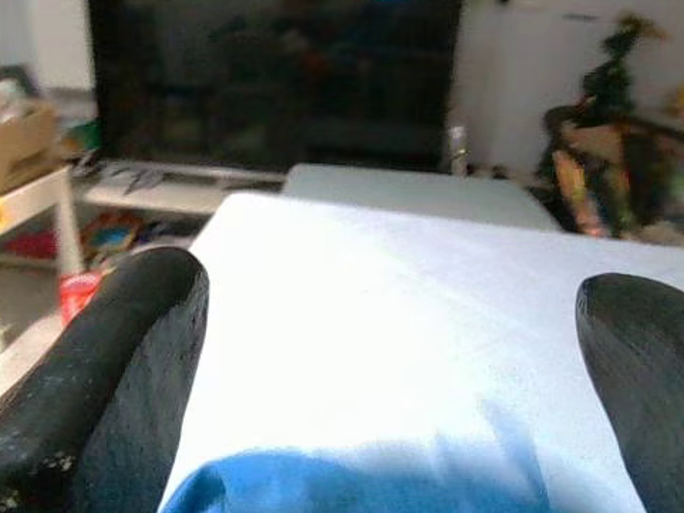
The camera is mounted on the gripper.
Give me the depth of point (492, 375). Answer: 15.5 in
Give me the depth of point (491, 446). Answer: 12.8 in
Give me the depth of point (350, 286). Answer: 20.0 in
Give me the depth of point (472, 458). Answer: 12.5 in
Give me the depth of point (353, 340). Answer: 16.8 in
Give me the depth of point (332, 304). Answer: 18.7 in
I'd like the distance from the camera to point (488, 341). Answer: 17.1 in
